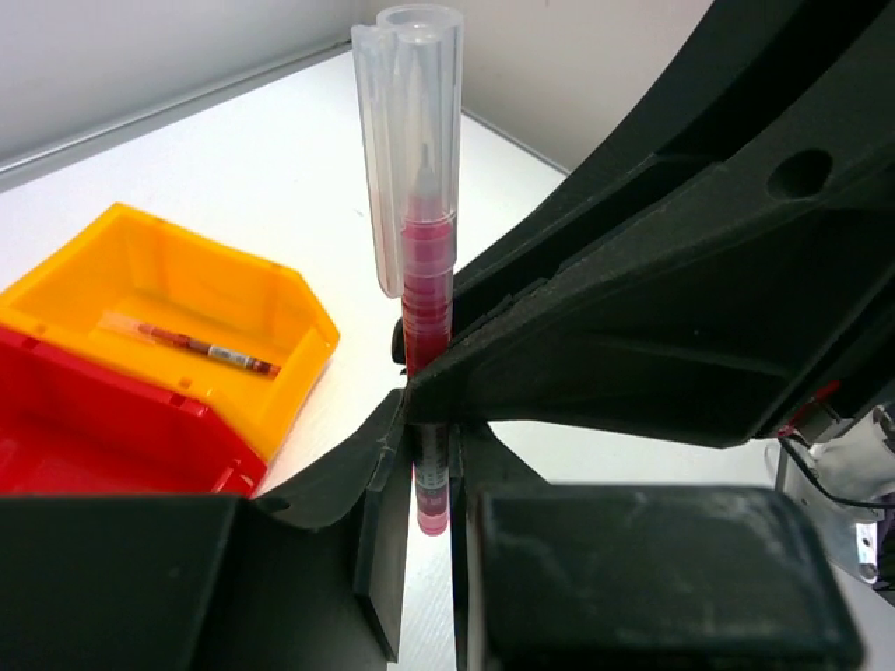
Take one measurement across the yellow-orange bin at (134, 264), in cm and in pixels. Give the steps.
Physical span ≈ 17.9 cm
Opposite edges: (58, 251), (312, 383)
Span in the image = √((312 - 58)² + (383 - 251)²) = 286 px
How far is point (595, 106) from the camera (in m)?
0.727
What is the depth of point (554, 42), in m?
0.702
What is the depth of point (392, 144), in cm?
8.8
